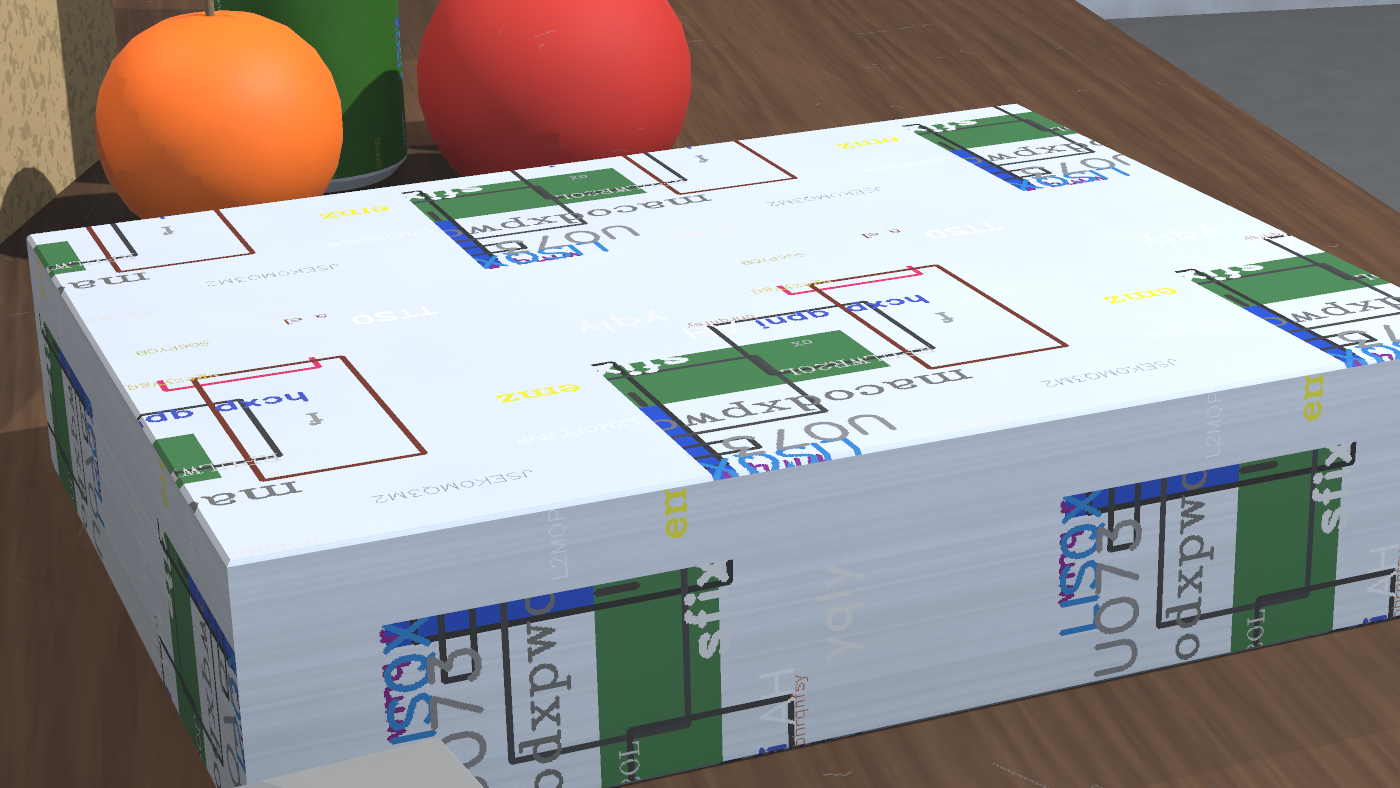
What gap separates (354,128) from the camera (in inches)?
31.37

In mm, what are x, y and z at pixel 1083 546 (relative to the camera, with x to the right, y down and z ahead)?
(67, 27, 488)

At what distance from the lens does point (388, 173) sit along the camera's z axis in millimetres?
813

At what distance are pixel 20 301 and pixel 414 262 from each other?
19.2 cm

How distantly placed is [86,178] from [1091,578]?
1.408ft

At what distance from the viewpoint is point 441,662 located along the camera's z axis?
0.446 metres

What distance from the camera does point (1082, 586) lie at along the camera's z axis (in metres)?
0.490

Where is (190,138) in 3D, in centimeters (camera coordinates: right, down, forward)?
(-13.3, -6.7, 72.4)

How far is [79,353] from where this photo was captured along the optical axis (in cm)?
54.2

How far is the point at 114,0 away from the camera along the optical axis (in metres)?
1.053

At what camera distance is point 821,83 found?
0.909 meters

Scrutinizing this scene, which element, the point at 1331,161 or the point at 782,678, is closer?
the point at 782,678

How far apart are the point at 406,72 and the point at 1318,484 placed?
0.498 m

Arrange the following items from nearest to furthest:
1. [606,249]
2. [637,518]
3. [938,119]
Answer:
[637,518] → [606,249] → [938,119]

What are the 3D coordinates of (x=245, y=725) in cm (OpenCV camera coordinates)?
(-7.2, 5.2, 43.7)

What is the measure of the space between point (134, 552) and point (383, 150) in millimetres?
308

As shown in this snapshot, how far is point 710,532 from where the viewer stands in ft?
1.502

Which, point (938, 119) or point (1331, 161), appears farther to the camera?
point (1331, 161)

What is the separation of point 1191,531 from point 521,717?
0.127 metres

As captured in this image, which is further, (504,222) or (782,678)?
(504,222)

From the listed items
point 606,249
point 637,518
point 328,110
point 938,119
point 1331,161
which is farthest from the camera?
point 1331,161

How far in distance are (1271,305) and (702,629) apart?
138 mm

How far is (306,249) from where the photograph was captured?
0.575 metres
